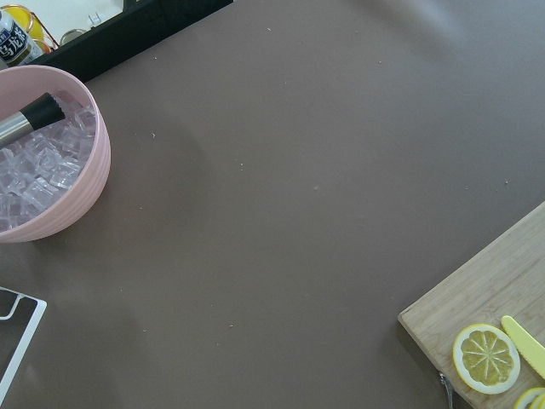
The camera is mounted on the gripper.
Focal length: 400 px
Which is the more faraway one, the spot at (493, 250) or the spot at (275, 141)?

spot at (275, 141)

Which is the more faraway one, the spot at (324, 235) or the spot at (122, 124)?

spot at (122, 124)

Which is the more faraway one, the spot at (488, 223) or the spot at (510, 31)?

spot at (510, 31)

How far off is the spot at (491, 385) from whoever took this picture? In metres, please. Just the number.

0.341

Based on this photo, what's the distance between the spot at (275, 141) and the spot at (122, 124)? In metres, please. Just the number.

0.200

